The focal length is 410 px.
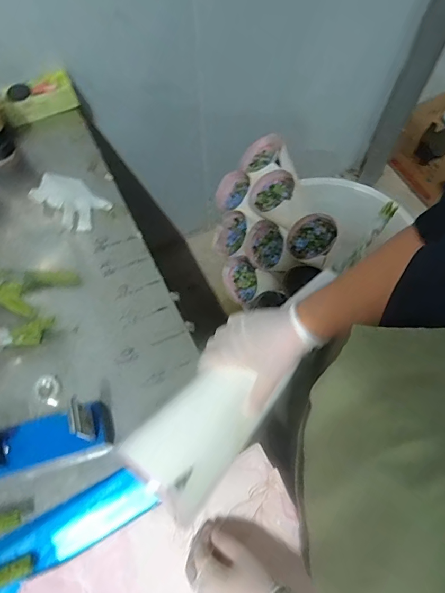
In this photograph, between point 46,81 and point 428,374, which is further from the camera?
point 46,81

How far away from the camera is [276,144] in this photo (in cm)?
103.5

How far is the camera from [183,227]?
140.2 cm

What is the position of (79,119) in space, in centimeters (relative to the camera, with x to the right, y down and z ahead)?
(-27.8, -34.4, 79.8)

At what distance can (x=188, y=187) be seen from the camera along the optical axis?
4.353 ft

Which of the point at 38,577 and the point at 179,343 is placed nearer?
the point at 38,577

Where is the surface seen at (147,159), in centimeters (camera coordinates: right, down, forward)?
(-22.0, -40.1, 120.1)

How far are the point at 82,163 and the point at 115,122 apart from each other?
35.5 centimetres

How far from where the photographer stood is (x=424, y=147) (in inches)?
53.23

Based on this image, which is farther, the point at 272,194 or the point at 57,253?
the point at 272,194

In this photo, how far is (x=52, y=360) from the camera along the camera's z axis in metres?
0.617

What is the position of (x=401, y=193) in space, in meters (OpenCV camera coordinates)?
(0.668, -0.384, 1.534)

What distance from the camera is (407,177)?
149.0cm

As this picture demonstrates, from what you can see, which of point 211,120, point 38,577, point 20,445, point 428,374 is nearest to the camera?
point 428,374

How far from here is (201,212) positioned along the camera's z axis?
1390 millimetres

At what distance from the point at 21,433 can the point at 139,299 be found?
251 mm

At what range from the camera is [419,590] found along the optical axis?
0.164m

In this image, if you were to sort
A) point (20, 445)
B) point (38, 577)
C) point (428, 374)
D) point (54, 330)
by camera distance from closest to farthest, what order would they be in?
1. point (428, 374)
2. point (38, 577)
3. point (20, 445)
4. point (54, 330)

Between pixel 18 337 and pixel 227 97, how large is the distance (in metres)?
0.884

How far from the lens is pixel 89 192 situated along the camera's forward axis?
2.372ft

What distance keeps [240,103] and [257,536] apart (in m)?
1.077

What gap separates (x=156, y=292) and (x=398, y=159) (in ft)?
3.888

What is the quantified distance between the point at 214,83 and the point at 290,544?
3.507 feet
